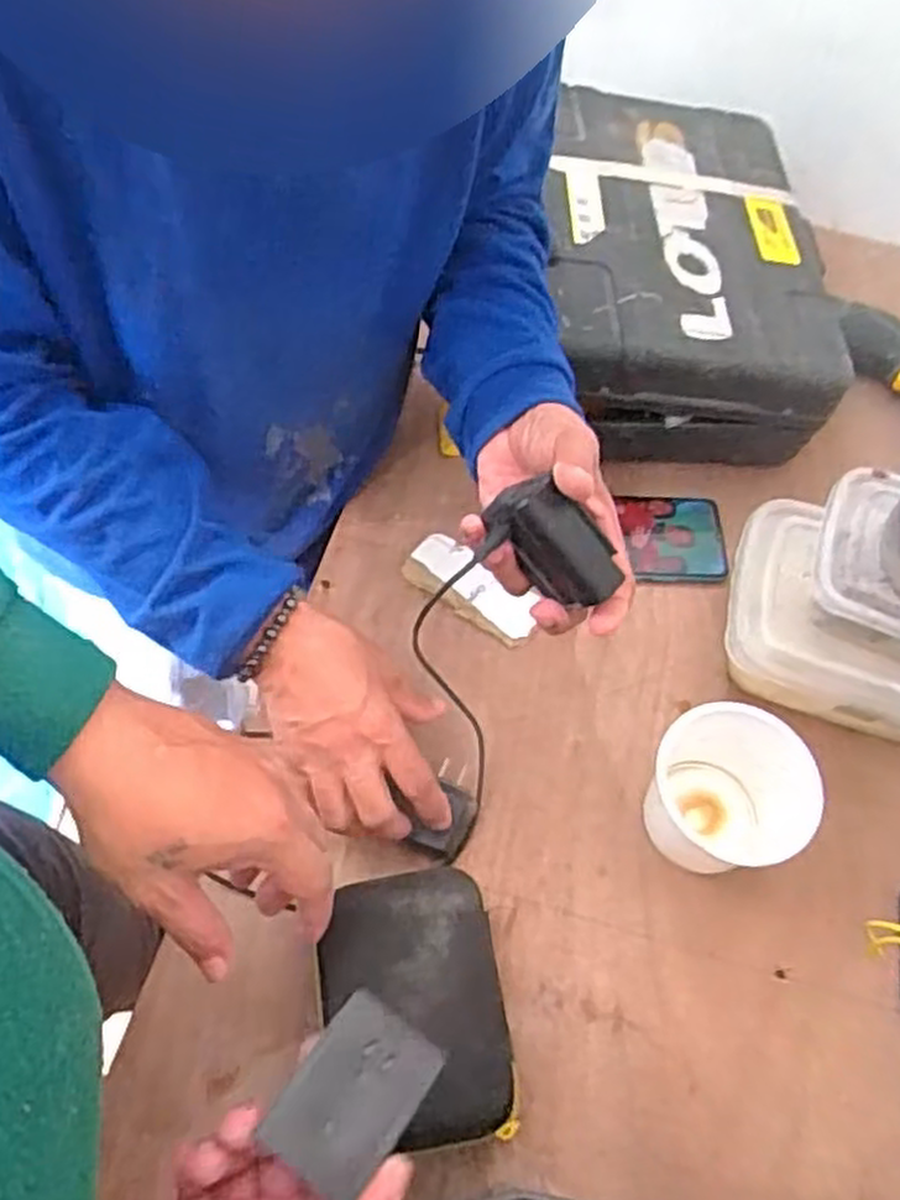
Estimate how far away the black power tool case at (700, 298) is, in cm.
74.8
